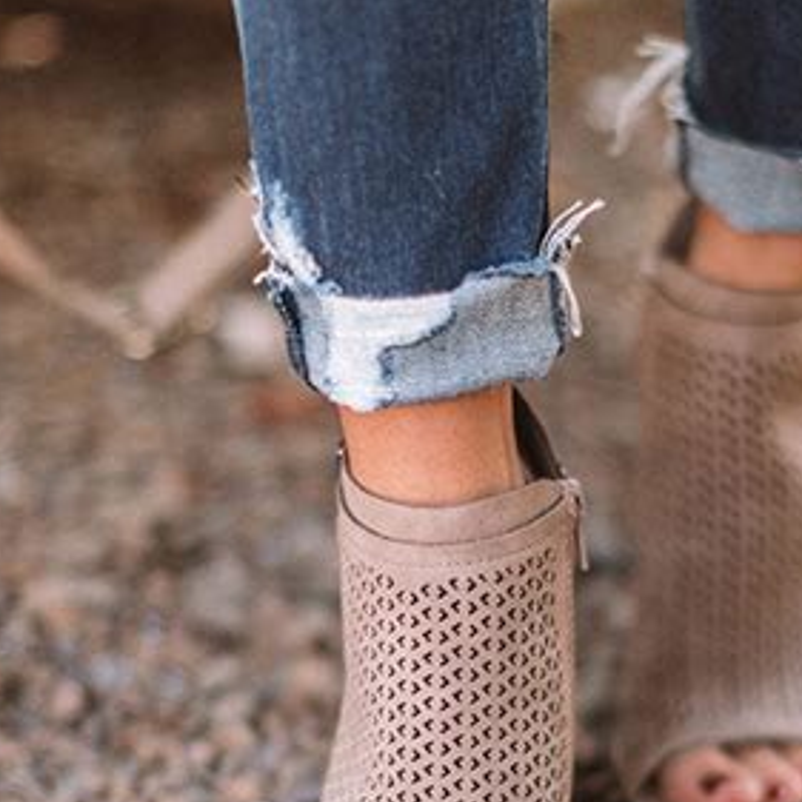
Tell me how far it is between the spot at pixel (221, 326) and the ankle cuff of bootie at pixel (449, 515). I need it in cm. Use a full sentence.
The vector from the spot at pixel (221, 326) to the ankle cuff of bootie at pixel (449, 515) has a length of 52.4 centimeters.
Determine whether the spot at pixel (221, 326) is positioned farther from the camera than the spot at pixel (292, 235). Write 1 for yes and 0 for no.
1
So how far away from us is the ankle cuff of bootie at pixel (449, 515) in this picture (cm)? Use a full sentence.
From the viewpoint of this photo, the ankle cuff of bootie at pixel (449, 515) is 106.9 centimeters away.
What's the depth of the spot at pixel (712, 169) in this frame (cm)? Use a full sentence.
From the lens, the spot at pixel (712, 169) is about 120.7 centimeters away.
